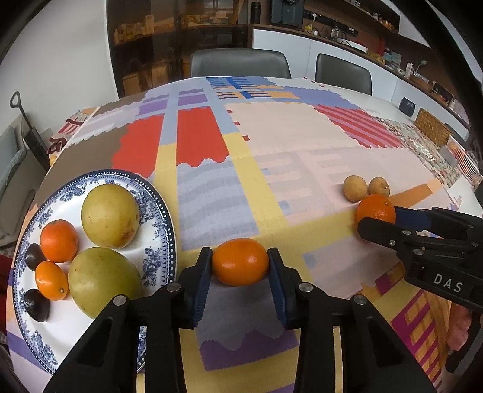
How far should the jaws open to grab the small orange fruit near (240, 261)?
~3 cm
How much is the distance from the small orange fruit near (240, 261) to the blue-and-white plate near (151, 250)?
~7 cm
